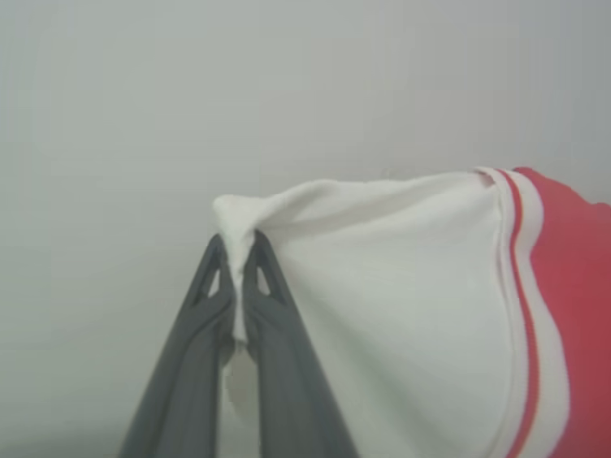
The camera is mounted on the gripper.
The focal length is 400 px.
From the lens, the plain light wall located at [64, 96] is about 28.4 cm away.
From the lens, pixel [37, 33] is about 26.2 cm away.
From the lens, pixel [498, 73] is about 34.1 cm away.
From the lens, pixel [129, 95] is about 29.3 cm away.
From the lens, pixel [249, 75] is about 30.6 cm away.
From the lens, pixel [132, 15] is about 27.1 cm away.
